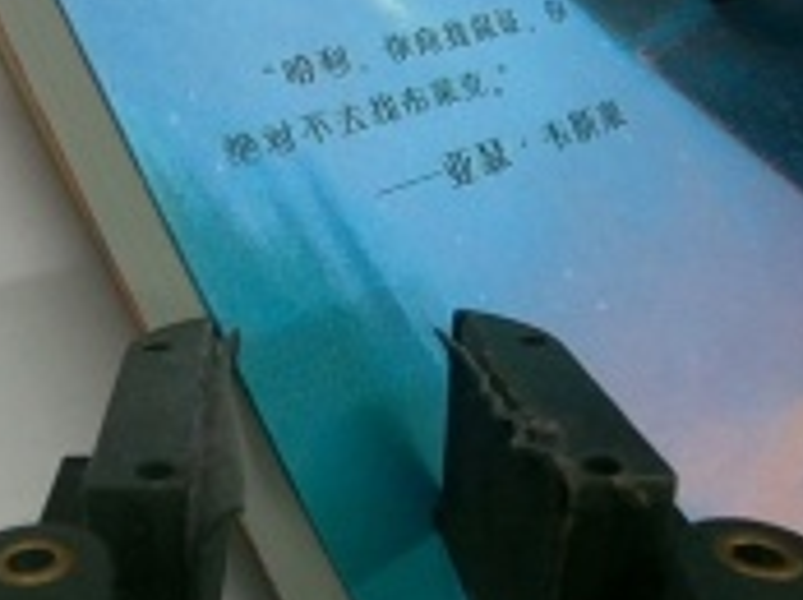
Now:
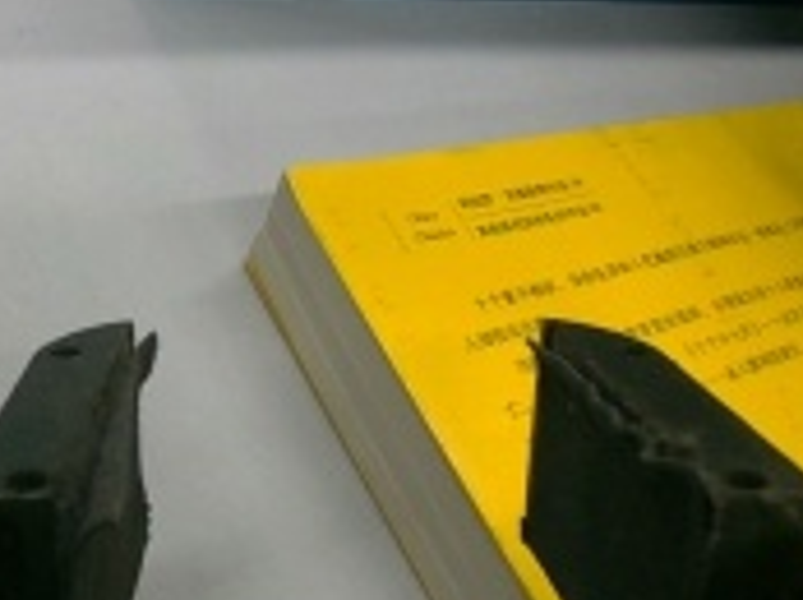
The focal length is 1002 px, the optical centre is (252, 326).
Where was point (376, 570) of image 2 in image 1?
[84, 294]
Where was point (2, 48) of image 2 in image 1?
out of view
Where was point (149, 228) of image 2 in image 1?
out of view
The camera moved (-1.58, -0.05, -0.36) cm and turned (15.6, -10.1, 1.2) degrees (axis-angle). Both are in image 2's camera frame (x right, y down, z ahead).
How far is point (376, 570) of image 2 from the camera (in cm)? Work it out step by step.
Same point in image 1: (84, 294)
Lens distortion: small
With the camera's turn undone = (84, 294) rotated by (-15.6, 10.1, -1.2) degrees = (263, 573)
Parallax in x = 263 − 376 = -113 px
Pixels from centre = 263 − 252 = 11 px
Depth = (focal length × move right − pixels from centre × move ahead) ÷ parallax = (1002 × (-1.58) − 11 × (-0.36)) ÷ (-113) = (-1583.16 − (-3.96)) ÷ (-113) = -1579.2 ÷ (-113) = 14.0 cm
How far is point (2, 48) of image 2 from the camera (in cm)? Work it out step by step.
Same point in image 1: out of view, so can't triangulate
Estimated depth ≈ 18.0 cm
